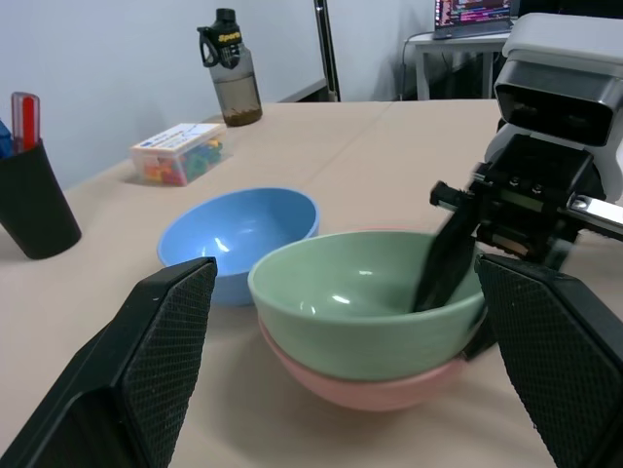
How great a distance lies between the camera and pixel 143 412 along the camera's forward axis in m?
0.061

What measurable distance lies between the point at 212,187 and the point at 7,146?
9.26 inches

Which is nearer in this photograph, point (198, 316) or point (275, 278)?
point (198, 316)

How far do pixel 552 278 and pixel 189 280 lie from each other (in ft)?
0.243

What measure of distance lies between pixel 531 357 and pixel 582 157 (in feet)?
0.416

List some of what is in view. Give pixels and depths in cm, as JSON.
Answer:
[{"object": "pink bowl", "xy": [375, 393], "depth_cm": 17.8}]

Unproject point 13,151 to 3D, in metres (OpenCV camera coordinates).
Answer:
(-0.342, -0.097, 0.434)

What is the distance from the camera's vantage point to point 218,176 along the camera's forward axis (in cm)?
56.9

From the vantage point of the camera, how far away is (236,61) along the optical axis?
0.710 meters

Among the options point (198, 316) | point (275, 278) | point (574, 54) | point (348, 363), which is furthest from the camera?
point (275, 278)

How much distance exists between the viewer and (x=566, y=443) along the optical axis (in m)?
0.067

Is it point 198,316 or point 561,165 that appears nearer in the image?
point 198,316

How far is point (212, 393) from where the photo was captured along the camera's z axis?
0.816 feet

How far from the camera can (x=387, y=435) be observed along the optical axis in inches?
8.14

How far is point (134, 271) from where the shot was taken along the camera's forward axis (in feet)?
1.291

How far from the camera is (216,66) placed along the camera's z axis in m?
0.708

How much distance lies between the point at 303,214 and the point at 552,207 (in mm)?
211

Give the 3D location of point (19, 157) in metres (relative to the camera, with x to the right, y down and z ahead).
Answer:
(-0.312, -0.085, 0.406)
